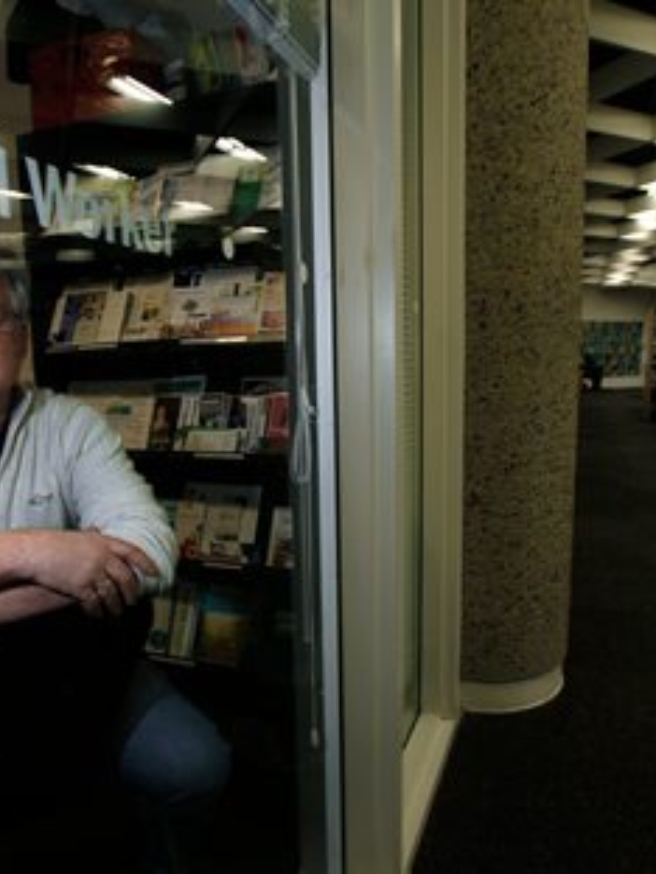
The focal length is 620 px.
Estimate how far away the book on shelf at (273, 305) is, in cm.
180.5
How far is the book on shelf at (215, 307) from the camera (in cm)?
183.8
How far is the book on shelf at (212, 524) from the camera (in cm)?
204.1
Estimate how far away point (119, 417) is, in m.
1.959
